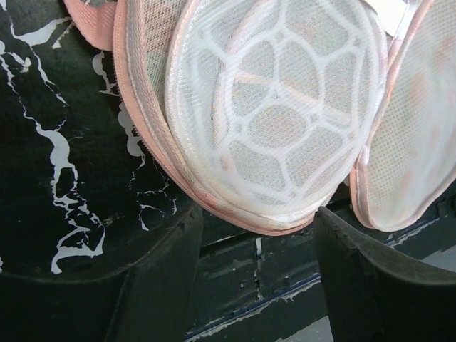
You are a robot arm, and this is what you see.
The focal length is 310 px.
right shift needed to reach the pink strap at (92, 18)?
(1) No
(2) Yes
(1)
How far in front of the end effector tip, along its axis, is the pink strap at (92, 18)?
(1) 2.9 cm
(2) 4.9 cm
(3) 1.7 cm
(2)
